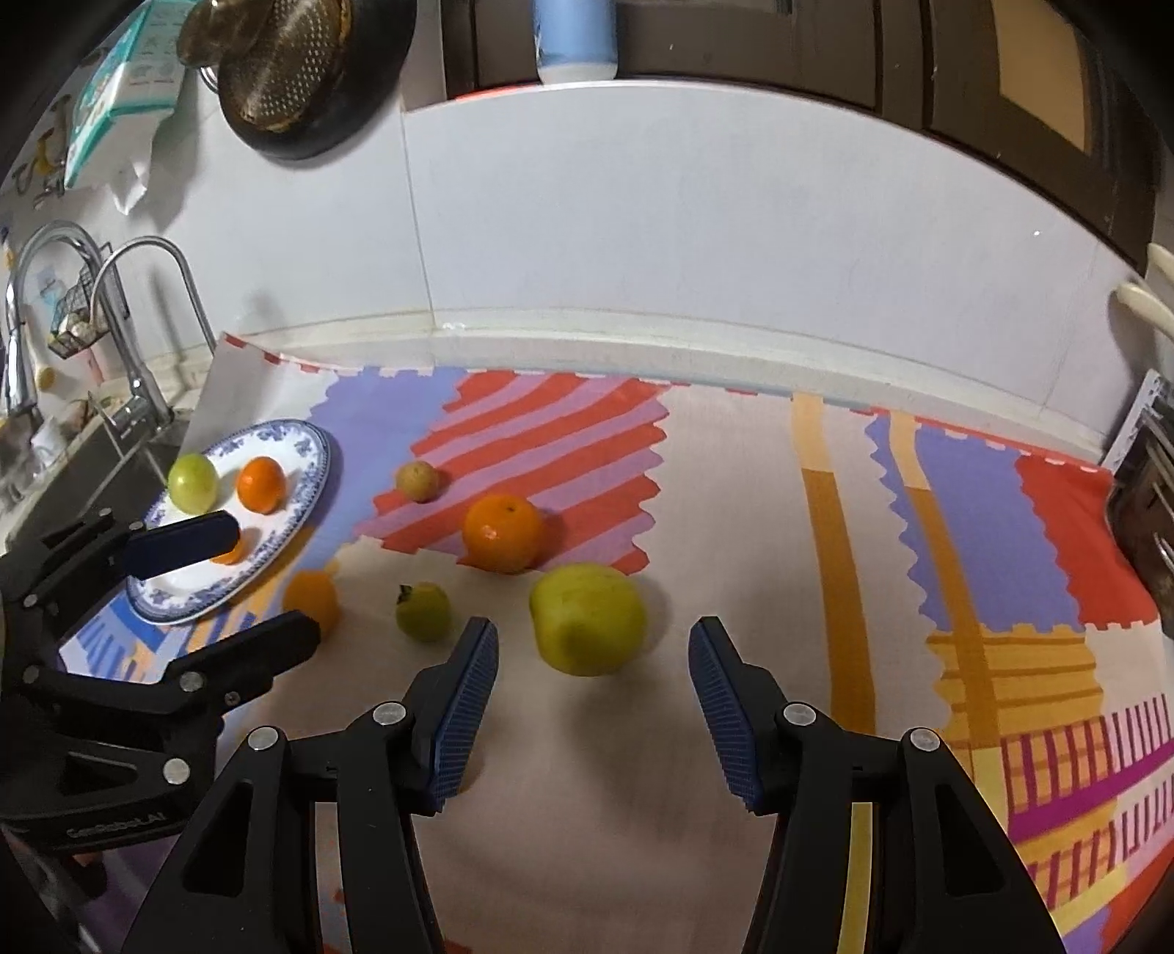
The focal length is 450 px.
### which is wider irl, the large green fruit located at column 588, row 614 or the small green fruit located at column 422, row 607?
large green fruit

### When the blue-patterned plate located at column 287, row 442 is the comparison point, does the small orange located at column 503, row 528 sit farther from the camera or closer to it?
closer

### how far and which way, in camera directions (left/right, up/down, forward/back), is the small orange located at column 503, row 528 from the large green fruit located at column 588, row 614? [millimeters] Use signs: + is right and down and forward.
[-43, -31, +49]

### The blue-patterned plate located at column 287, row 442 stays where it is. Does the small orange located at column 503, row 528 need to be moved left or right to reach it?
left

